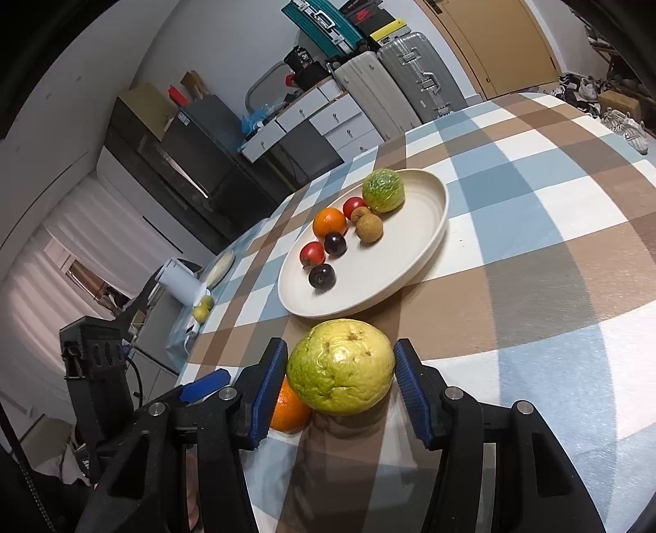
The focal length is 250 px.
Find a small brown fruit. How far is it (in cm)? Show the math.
Position in the image: (370, 226)
Edge pixels: (362, 215), (376, 240)
Span in the image = √((376 − 362)² + (240 − 215)²) = 29 px
True span ≈ 2.8 cm
Distance = focal length × true span ÷ span in the image = 250 × 2.8 ÷ 29 = 24.1 cm
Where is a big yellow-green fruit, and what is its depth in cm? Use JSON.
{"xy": [340, 369], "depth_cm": 10.0}
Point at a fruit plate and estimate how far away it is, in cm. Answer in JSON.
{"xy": [370, 272], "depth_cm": 22.5}
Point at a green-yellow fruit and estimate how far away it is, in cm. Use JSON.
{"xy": [383, 193], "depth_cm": 23.9}
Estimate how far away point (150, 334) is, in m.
1.008
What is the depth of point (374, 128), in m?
1.457
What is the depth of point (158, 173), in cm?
200.1
